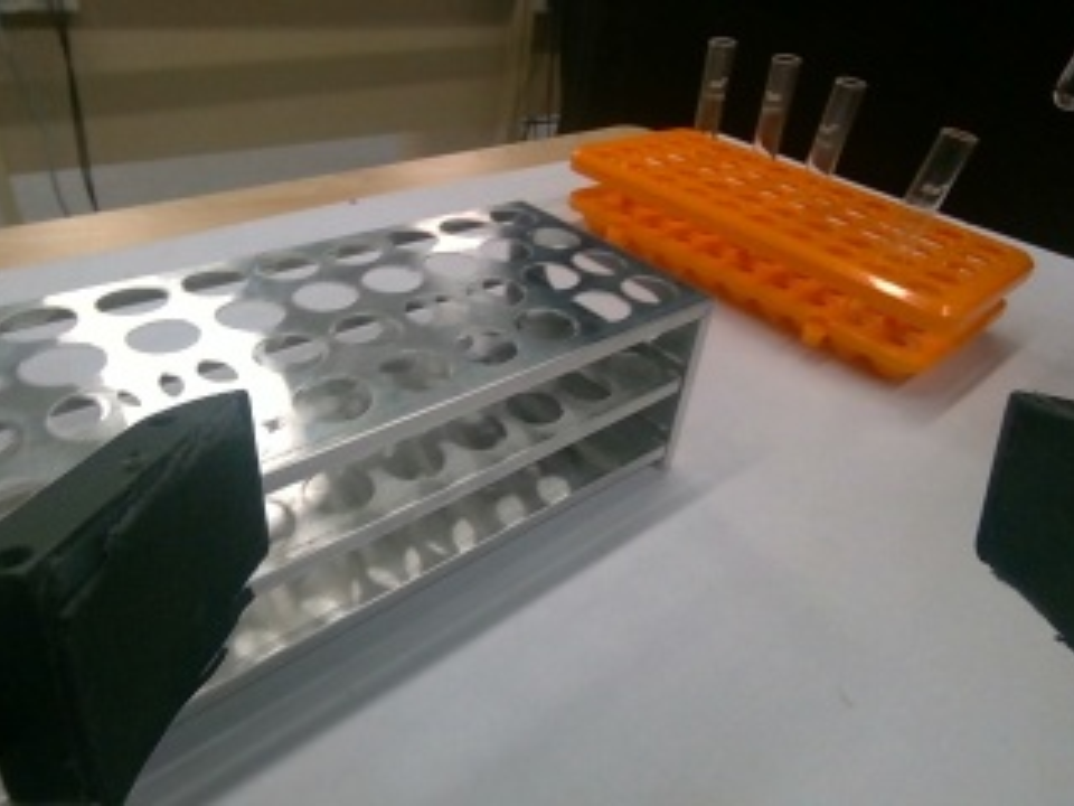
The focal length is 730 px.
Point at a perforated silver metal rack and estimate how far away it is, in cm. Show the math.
Pixel: (458, 350)
Opposite edges: (231, 262), (309, 640)
Size in the image = √((309 − 231)² + (640 − 262)²) = 386 px
True size ≈ 11.6 cm
Depth = focal length × true size / size in the image = 730 × 11.6 / 386 = 21.9 cm
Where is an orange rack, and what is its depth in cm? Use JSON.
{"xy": [844, 263], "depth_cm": 35.1}
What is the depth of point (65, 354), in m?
0.182
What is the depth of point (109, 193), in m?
1.418
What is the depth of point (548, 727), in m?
0.194
